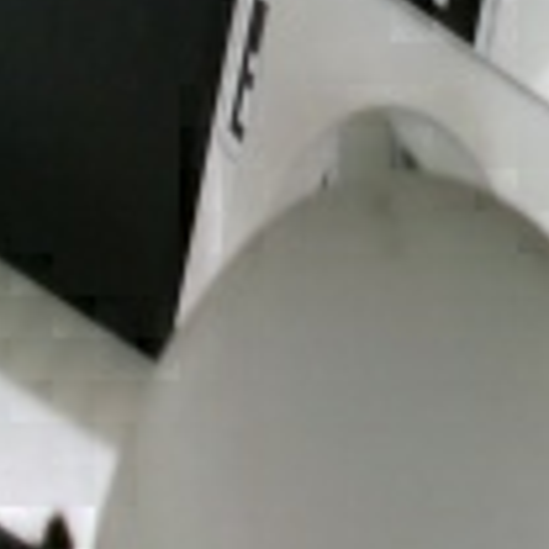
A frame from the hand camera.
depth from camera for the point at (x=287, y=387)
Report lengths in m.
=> 0.076 m.
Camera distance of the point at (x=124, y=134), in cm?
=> 21.4 cm.
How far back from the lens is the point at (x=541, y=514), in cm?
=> 7.0 cm.
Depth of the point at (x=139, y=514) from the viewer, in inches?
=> 3.2 in.
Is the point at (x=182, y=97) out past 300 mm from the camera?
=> No.
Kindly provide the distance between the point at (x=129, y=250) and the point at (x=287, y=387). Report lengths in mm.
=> 148 mm.
